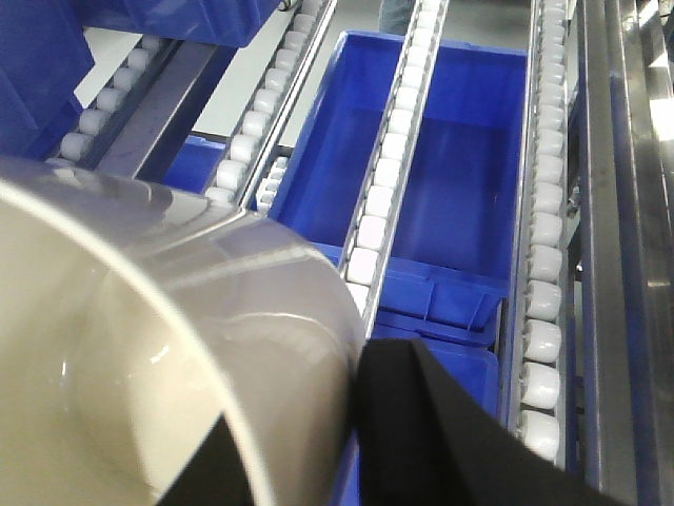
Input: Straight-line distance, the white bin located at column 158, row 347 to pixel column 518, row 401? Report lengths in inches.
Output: Around 12.2 inches
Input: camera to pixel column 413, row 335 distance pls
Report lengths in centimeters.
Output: Around 78.0 centimeters
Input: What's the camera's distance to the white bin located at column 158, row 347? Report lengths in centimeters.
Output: Around 15.4 centimeters
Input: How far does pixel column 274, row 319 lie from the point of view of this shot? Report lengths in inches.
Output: Around 3.3 inches
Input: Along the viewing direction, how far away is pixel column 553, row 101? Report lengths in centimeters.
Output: Around 55.6 centimeters
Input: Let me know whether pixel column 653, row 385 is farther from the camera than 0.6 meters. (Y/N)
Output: N
